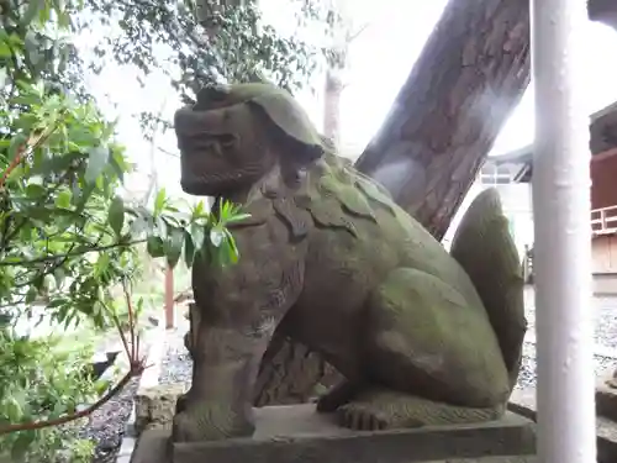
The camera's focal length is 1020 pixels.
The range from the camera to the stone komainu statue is 2.1 meters.
